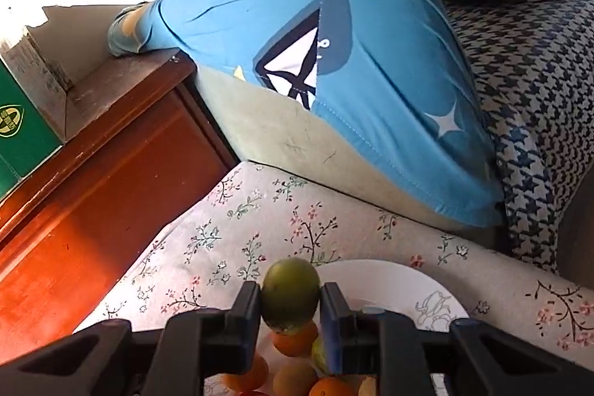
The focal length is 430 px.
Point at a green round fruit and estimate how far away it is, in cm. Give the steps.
Position in the image: (292, 281)
Opposite edges: (290, 258), (290, 333)
Size in pixels = 333 - 258 = 75 px
Actual size ≈ 2.4 cm
Depth = focal length × actual size / size in pixels = 430 × 2.4 / 75 = 13.8 cm
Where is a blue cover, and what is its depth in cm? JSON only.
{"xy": [337, 22], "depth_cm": 24.1}
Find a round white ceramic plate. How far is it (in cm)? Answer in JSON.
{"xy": [391, 286], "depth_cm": 28.7}
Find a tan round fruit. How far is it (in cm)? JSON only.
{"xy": [294, 377], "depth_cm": 25.8}
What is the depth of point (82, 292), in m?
0.458
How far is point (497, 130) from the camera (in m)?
0.316
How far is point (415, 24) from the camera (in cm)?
22.5
